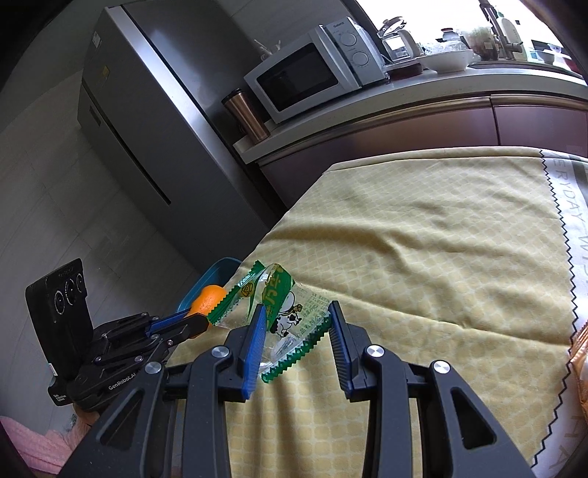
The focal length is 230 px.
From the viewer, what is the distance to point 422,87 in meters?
0.326

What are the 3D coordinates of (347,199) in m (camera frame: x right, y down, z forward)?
(0.071, -0.075, 0.298)

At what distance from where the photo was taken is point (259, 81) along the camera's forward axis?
637 mm

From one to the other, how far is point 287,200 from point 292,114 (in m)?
0.325

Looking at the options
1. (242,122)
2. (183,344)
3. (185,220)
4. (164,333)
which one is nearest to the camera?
(164,333)

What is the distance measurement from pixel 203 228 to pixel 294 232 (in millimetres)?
831

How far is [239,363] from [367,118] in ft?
1.831

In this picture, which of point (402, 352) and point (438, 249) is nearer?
point (402, 352)

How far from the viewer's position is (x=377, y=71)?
48.0 centimetres

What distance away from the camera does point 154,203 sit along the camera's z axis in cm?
103.6

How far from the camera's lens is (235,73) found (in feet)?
2.235

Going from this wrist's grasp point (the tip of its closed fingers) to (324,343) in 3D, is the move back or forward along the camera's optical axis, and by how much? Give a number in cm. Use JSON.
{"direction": "forward", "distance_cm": 3.9}

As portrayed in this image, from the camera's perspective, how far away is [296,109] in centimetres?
68.0

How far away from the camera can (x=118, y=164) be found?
2.907 ft

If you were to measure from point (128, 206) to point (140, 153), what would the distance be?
1.883 feet

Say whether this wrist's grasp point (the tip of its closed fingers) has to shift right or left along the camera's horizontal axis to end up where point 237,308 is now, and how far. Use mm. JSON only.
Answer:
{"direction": "left", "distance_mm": 38}

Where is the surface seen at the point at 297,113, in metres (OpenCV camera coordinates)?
(0.007, -0.504, 0.692)

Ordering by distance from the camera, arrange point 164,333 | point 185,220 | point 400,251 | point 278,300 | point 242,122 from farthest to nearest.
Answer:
point 185,220
point 242,122
point 400,251
point 164,333
point 278,300

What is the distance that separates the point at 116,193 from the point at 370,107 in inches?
58.05

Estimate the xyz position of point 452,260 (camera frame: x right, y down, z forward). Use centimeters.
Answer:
(12.8, 0.5, 15.2)

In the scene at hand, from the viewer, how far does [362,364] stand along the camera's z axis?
0.075m

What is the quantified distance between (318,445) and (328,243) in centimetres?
20.2

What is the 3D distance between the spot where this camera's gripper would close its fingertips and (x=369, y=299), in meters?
0.076

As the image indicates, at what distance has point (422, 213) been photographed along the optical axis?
8.12 inches

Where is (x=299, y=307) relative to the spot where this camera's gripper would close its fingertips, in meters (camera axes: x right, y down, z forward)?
(0.001, -0.009, -0.012)

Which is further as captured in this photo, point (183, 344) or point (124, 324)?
point (183, 344)

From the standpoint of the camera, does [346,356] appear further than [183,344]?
No
